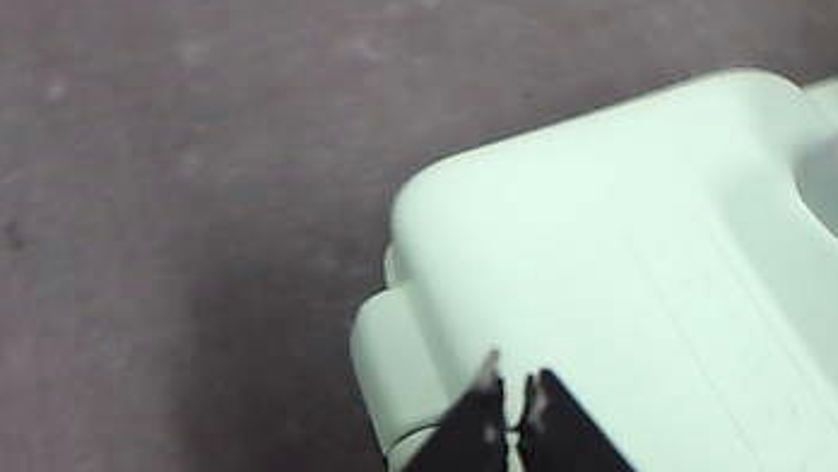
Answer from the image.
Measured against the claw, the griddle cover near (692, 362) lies right.
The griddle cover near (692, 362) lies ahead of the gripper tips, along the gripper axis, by eighteen centimetres.
